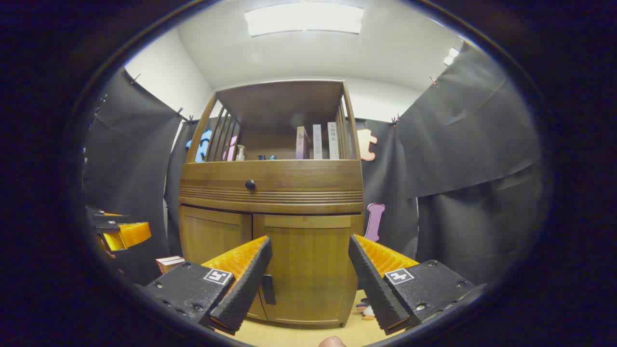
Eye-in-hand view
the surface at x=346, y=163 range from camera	38.4 cm
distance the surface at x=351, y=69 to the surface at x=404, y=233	223.4 cm
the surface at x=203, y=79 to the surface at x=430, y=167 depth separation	69.0 cm
